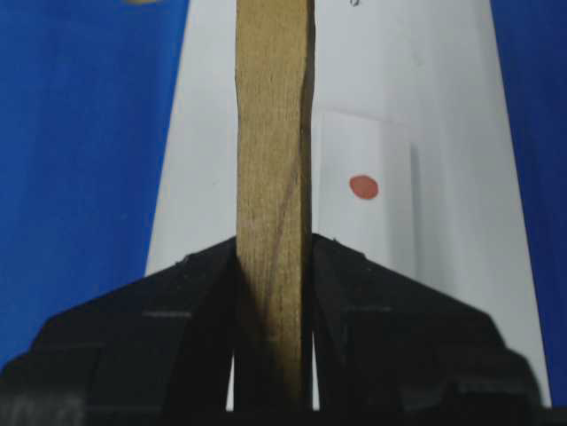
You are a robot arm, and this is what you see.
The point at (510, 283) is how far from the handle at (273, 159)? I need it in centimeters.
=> 24.6 centimeters
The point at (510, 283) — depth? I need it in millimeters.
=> 329 millimeters
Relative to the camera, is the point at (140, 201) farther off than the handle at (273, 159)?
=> yes
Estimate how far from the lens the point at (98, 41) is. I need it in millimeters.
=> 343 millimeters
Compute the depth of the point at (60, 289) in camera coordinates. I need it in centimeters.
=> 27.6 centimeters
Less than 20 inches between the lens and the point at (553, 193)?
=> yes
